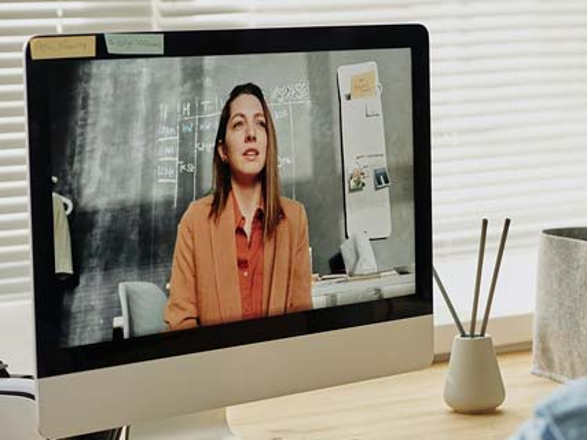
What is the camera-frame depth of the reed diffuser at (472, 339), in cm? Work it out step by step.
Edge pixels: (483, 218), (478, 414)
Real span across the view ~ 26.4 cm
Span in pixels = sqrt((483 - 478)**2 + (414 - 218)**2) = 196 px
Focal length ~ 1480 px
Depth = focal length * real span / span in pixels = 1480 * 26.4 / 196 = 199.3 cm
